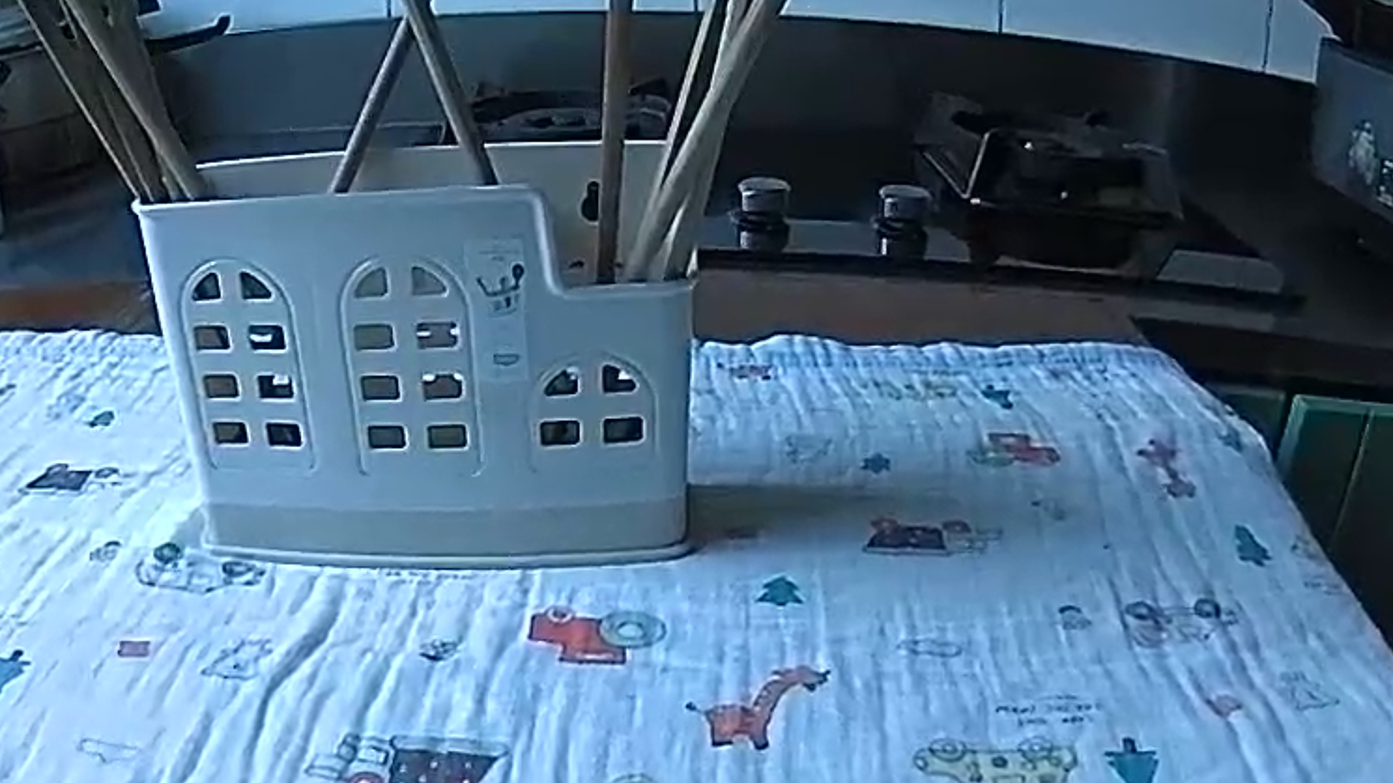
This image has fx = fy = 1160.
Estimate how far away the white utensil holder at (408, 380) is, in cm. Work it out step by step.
Physical span: about 18.6 cm
Edges: (177, 372), (690, 346)
Apparent span = sqrt((690 - 177)^2 + (372 - 346)^2) = 514 px
Distance from the camera = focal length * physical span / apparent span = 1160 * 18.6 / 514 = 42.0 cm
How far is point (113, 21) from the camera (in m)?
0.332
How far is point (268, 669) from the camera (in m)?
0.379
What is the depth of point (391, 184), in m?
0.417
